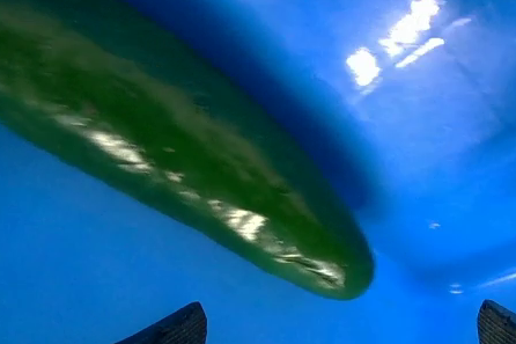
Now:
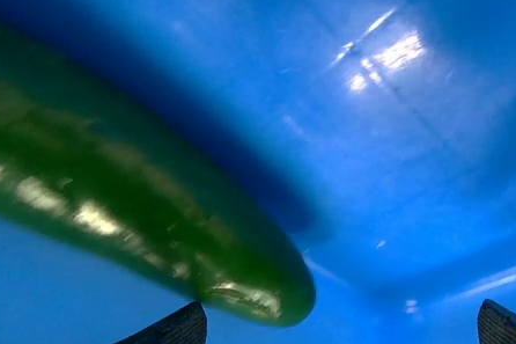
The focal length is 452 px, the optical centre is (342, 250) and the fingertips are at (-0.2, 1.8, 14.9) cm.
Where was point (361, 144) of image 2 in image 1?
[418, 115]
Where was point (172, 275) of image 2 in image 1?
[252, 246]
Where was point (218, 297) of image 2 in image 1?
[291, 266]
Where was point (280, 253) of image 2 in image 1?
[345, 228]
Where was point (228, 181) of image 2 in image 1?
[301, 157]
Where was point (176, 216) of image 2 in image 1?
[259, 189]
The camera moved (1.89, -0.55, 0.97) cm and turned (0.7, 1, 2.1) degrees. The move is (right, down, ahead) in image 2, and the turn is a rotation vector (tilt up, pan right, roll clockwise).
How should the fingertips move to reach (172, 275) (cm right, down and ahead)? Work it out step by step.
Match in image 1: (252, 246)
Lens distortion: small
Without the rotation = (252, 246) rotated by (-0.7, -1, -2.1) degrees = (244, 255)
Disparity in x = 244 - 172 = 72 px
Pixels from centre = 244 - 342 = -98 px
Depth = (focal length × move right - pixels from centre × move ahead) / disparity = (452 × 1.89 - (-98) × 0.97) / 72 = (854.28 - (-95.06)) / 72 = 949.34 / 72 = 13.2 cm
Right of the camera = (x - centre x) × depth / focal length = (172 - 342) × 13.2 / 452 = -5.0 cm
Down from the camera = (y - centre y) × depth / focal length = (275 - 250) × 13.2 / 452 = 0.7 cm
From the fingertips = (right, down, depth) - fingertips = (-5.0, 0.7, 13.2) - (-0.2, 1.8, 14.9) = (-4.8, -1.1, -1.7) cm
Between the fingers? no
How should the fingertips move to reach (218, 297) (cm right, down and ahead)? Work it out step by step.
Match in image 1: (291, 266)
Lens distortion: small
Without the rotation = (291, 266) rotated by (-0.7, -1, -2.1) degrees = (284, 274)
Disparity in x = 284 - 218 = 66 px
Pixels from centre = 284 - 342 = -58 px
Depth = (focal length × move right - pixels from centre × move ahead) / disparity = (452 × 1.89 - (-58) × 0.97) / 66 = (854.28 - (-56.26)) / 66 = 910.54 / 66 = 13.8 cm
Right of the camera = (x - centre x) × depth / focal length = (218 - 342) × 13.8 / 452 = -3.8 cm
Down from the camera = (y - centre y) × depth / focal length = (297 - 250) × 13.8 / 452 = 1.4 cm
From the fingertips = (right, down, depth) - fingertips = (-3.8, 1.4, 13.8) - (-0.2, 1.8, 14.9) = (-3.6, -0.4, -1.1) cm
Between the fingers? maybe
